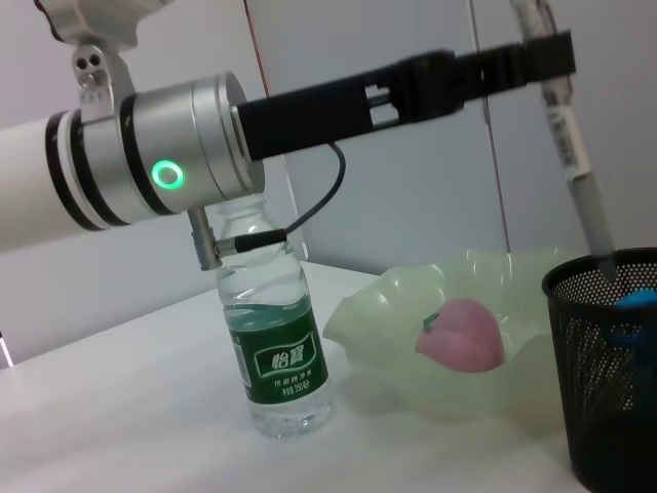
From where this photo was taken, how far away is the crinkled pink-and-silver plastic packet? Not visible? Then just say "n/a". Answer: n/a
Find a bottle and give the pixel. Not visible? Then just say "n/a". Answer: (x=272, y=344)
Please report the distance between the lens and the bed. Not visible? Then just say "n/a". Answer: n/a
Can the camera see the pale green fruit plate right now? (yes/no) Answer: Yes.
